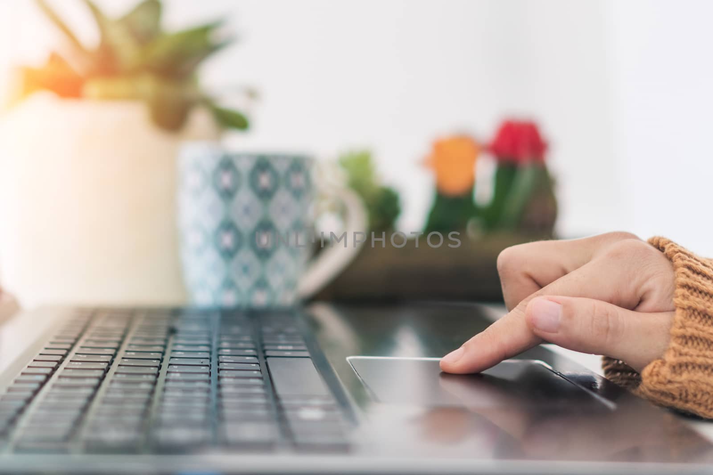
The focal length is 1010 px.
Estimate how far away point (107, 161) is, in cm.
58.8
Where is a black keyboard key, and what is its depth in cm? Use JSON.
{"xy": [42, 446], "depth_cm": 28.6}
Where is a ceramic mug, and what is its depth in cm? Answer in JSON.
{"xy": [254, 228], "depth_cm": 57.6}
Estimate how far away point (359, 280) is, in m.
0.653
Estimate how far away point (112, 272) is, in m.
0.594
